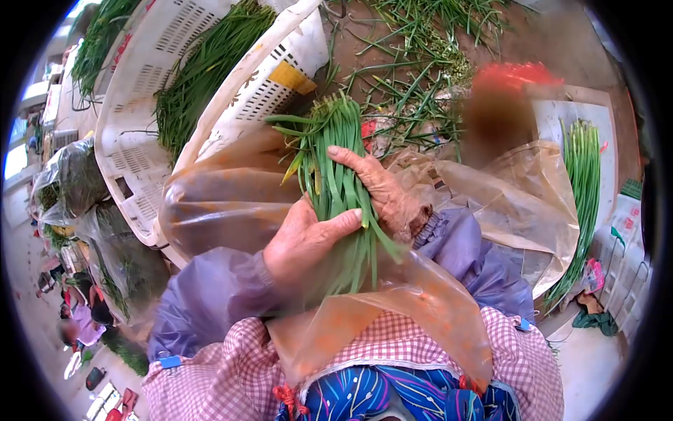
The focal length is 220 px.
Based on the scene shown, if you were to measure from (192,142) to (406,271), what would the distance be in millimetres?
372

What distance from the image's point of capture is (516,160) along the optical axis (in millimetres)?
294

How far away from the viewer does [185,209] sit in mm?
232

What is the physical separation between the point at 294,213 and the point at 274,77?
12.15 inches

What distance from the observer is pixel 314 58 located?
1.383 ft

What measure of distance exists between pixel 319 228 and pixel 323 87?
1.662 ft

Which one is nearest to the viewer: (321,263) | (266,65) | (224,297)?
(224,297)

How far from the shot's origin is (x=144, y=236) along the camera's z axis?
375 millimetres

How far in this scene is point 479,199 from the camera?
327 mm

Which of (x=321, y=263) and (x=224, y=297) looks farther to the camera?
(x=321, y=263)

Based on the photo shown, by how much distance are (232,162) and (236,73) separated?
0.523 feet

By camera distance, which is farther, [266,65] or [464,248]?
[266,65]

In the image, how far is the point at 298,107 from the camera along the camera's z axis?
580 mm

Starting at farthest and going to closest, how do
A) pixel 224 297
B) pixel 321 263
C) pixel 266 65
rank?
pixel 266 65 > pixel 321 263 > pixel 224 297

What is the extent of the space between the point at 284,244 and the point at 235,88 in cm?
24.2

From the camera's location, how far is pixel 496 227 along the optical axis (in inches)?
10.96

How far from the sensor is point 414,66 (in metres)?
0.490

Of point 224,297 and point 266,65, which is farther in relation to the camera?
point 266,65

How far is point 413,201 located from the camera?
25.3 centimetres

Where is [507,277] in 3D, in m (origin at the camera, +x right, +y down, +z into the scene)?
(0.237, 0.087, 0.205)

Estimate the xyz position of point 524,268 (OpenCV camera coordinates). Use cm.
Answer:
(29.9, 8.6, 22.1)

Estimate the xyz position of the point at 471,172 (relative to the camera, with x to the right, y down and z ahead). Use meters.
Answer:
(0.261, -0.074, 0.332)

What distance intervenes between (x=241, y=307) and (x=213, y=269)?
50 millimetres
